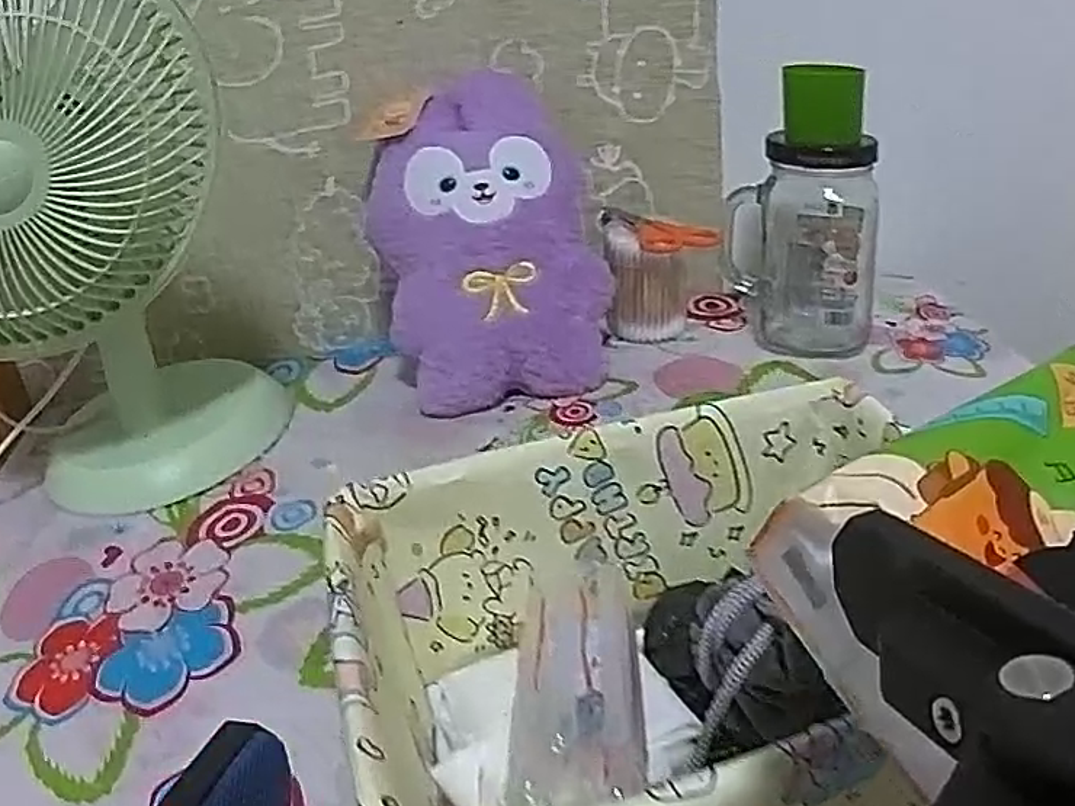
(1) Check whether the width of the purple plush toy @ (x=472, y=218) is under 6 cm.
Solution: No
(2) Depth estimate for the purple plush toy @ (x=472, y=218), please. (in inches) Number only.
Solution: 20.1
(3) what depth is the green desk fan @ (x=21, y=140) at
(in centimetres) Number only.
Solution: 30.6
